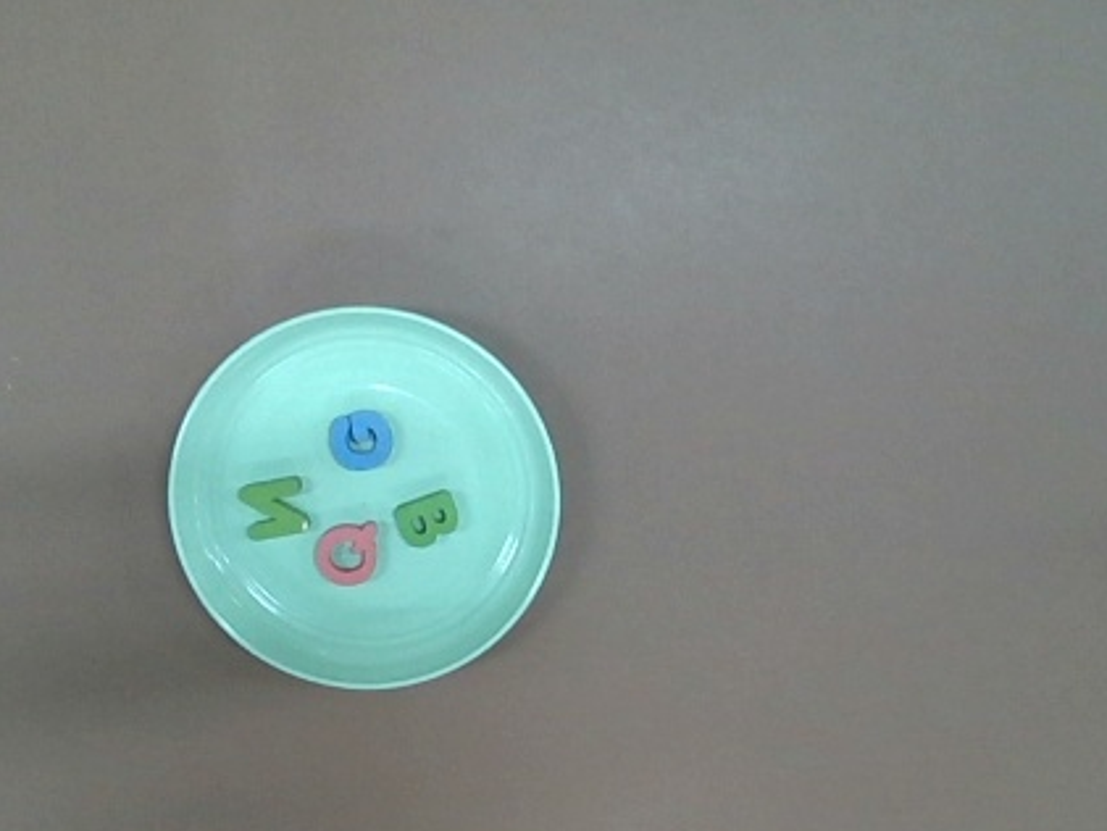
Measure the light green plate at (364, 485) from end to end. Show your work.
True span ~ 19.9 cm
Endpoints: (169, 498), (558, 498)
Span in pixels = 558 - 169 = 389 px
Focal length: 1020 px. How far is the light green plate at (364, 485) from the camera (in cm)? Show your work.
Depth = focal length * true span / span in pixels = 1020 * 19.9 / 389 = 52.2 cm
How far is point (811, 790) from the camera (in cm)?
60.0
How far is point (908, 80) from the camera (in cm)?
50.7
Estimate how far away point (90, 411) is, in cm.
52.6
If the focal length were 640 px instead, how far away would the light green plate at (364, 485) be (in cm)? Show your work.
Depth = focal length * true span / span in pixels = 640 * 19.9 / 389 = 32.7 cm
